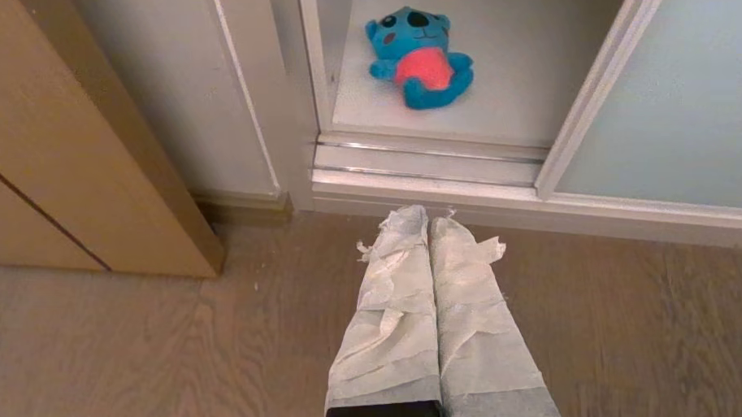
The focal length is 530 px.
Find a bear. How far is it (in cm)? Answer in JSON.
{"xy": [422, 55], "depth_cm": 75.5}
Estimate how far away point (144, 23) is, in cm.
48.8
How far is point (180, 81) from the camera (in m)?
0.558
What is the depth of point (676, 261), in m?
0.794
